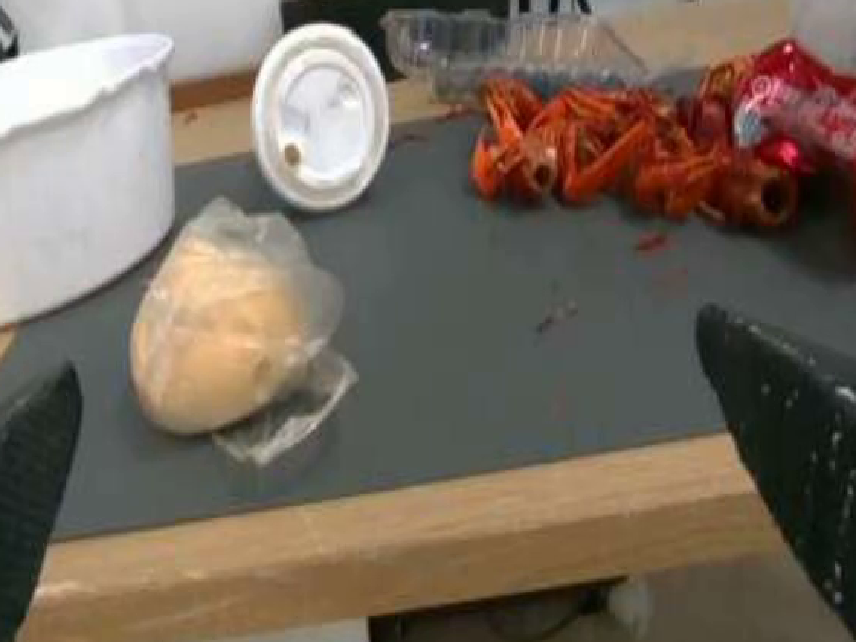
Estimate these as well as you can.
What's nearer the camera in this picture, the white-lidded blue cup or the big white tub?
the big white tub
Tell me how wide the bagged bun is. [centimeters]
9.1 cm
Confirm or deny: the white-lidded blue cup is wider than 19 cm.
nope
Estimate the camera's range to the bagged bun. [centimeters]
30.0 cm
